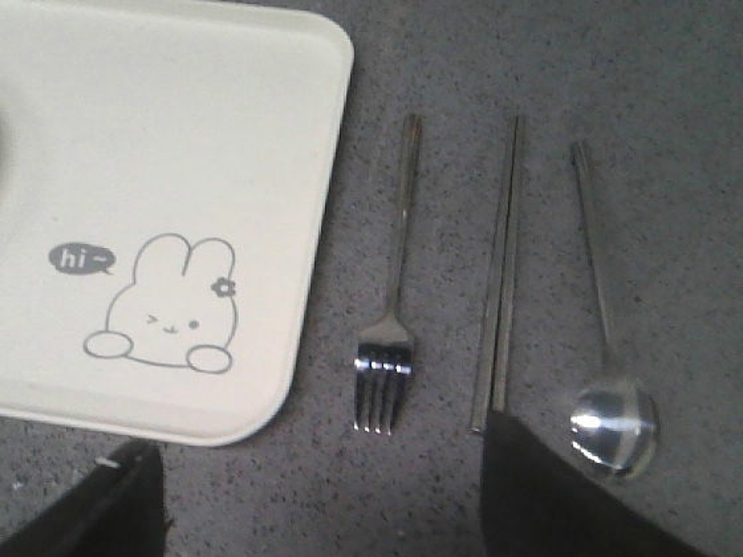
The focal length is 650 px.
Prompt: If the robot finishes with the silver fork at column 385, row 344 and moves on to the spoon at column 614, row 417, is its sideways motion in the image to the right or left?
Response: right

Prompt: If the silver fork at column 385, row 344 stays put and the spoon at column 614, row 417 is nudged so they touch, which way is the spoon at column 614, row 417 nudged, left or right, as the camera sees it?
Response: left

